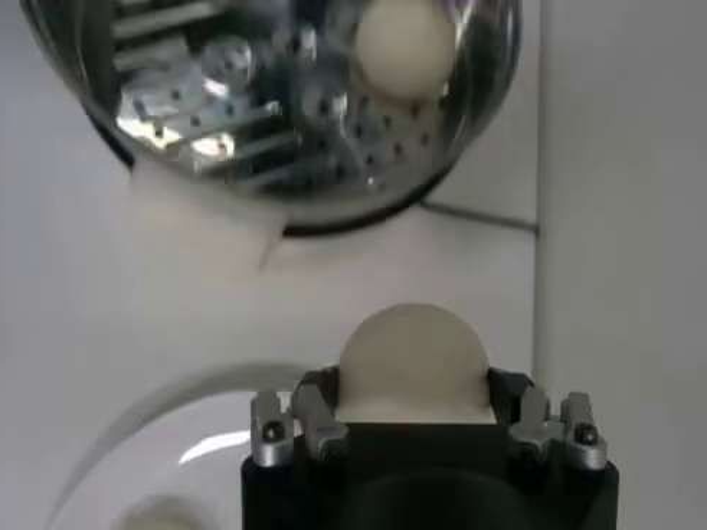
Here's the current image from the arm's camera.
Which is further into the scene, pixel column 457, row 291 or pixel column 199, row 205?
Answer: Pixel column 457, row 291 lies farther out.
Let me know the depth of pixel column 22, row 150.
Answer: About 17.7 inches.
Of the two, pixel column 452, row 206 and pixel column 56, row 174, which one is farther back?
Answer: It's pixel column 452, row 206.
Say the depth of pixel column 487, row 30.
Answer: The depth is 12.6 inches.
